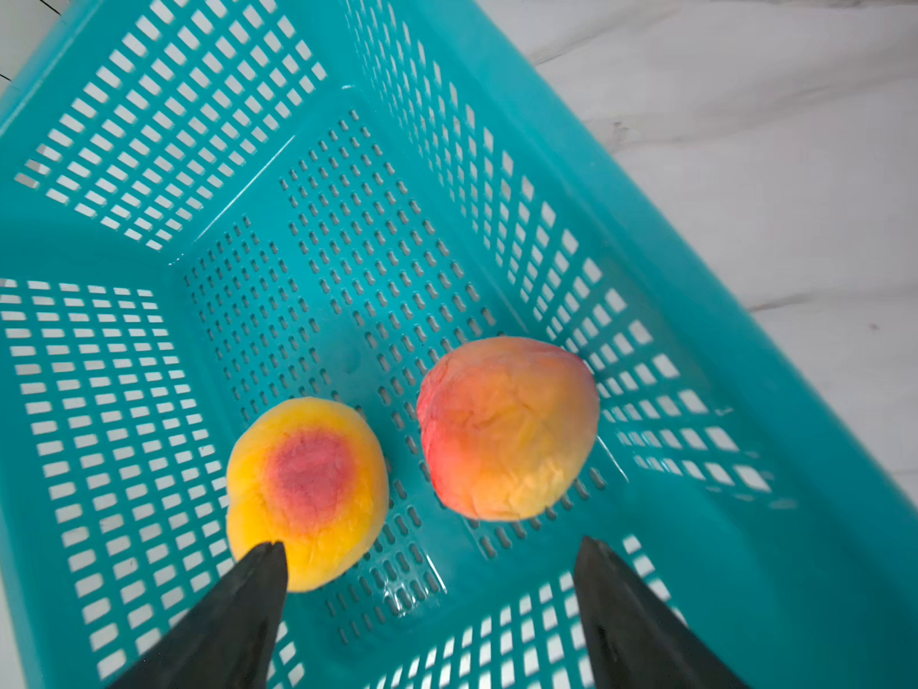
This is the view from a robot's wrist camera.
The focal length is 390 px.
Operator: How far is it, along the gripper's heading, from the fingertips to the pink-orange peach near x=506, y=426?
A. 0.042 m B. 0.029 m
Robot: A.
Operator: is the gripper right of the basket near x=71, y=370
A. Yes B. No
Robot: A.
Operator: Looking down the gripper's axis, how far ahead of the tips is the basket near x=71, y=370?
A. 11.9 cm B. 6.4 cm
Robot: A.
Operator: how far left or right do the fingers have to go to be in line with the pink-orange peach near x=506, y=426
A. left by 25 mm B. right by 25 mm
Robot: B.
